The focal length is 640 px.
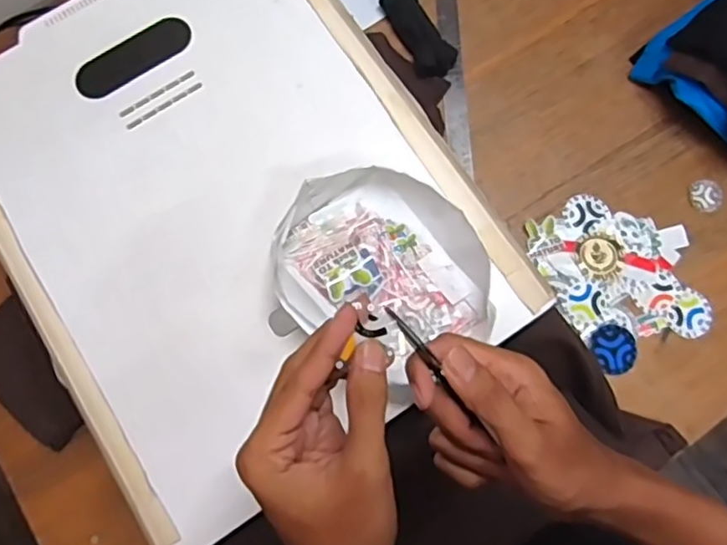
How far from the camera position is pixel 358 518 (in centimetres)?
32.5

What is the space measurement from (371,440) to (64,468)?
0.512 m

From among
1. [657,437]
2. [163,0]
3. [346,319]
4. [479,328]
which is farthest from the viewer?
[657,437]

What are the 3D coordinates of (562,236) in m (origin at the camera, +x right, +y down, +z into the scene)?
(0.230, -0.042, 0.740)

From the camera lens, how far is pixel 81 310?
575 mm

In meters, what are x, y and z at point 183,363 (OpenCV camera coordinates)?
(-0.157, 0.078, 0.567)

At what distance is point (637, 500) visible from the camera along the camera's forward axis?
0.360 metres

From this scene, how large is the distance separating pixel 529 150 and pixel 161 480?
53.9cm

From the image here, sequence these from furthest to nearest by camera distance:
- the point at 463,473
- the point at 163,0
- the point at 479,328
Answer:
the point at 163,0, the point at 479,328, the point at 463,473

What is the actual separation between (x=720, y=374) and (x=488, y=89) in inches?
16.60

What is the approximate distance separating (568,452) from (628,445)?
0.394 m

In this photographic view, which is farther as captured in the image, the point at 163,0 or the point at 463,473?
the point at 163,0

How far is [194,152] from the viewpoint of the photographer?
59.7 cm

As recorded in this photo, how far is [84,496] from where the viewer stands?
70.4 cm

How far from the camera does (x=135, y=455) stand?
0.553m

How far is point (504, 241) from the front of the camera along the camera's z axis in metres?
0.582

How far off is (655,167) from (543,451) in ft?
1.752

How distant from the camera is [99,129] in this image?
0.602 metres

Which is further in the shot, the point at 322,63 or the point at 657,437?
the point at 657,437

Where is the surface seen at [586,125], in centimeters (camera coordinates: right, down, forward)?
(27.2, -18.0, 76.9)

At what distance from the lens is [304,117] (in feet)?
1.978

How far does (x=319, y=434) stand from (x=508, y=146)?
0.514 m

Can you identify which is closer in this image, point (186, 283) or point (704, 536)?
point (704, 536)
